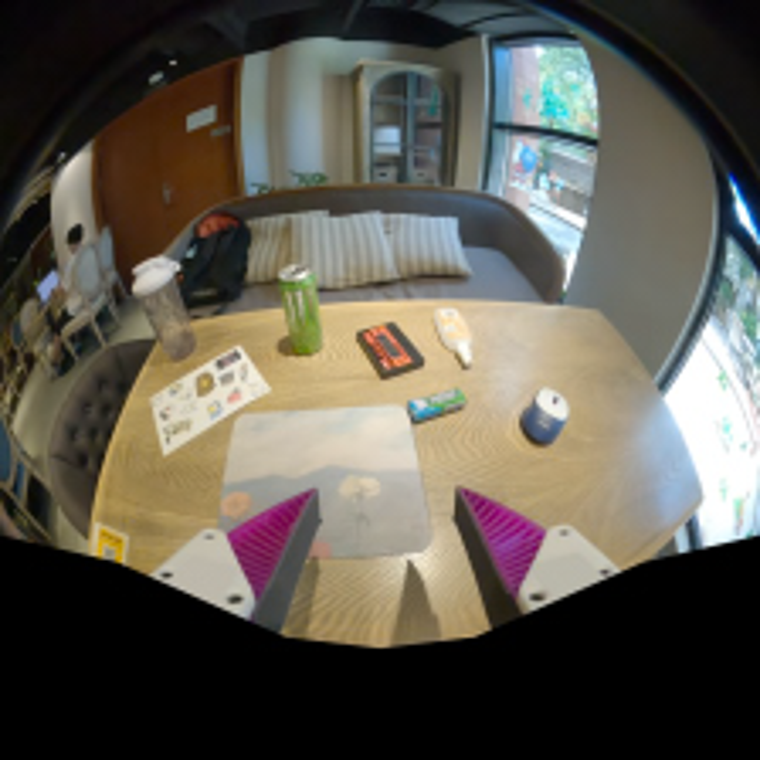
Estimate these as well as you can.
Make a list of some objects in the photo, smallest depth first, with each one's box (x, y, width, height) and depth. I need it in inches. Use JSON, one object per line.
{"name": "blue cylindrical container", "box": [519, 387, 51, 57], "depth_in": 14.8}
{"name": "gray placemat", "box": [217, 407, 214, 149], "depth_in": 14.9}
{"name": "clear plastic bottle", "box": [132, 258, 65, 102], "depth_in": 15.5}
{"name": "green drink can", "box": [278, 265, 44, 91], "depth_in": 16.8}
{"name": "white sticker sheet", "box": [149, 346, 122, 109], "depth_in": 18.1}
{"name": "black cassette tape", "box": [356, 322, 68, 58], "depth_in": 19.8}
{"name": "black backpack", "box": [180, 214, 71, 95], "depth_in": 44.2}
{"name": "striped pillow", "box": [292, 214, 108, 74], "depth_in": 46.0}
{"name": "striped pillow", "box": [383, 214, 89, 64], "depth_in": 46.6}
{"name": "striped pillow", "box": [244, 210, 85, 72], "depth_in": 48.0}
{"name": "gray sofa", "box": [163, 183, 400, 129], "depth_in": 50.8}

